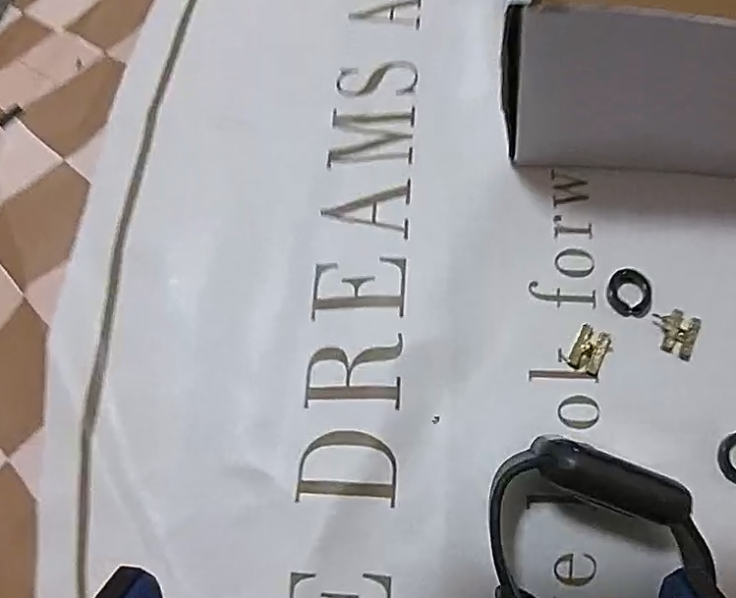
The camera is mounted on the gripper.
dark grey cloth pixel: Not in the image.
the white printed cloth @ [254, 316] camera distance: 0.18 m.
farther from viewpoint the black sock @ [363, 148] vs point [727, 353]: Not found.
